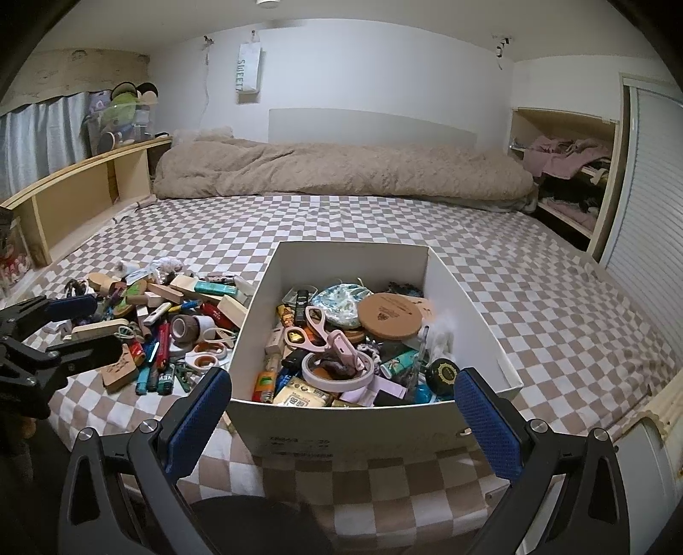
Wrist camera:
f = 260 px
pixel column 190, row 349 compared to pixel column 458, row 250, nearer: pixel column 190, row 349
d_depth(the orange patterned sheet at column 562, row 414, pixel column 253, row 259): not in frame
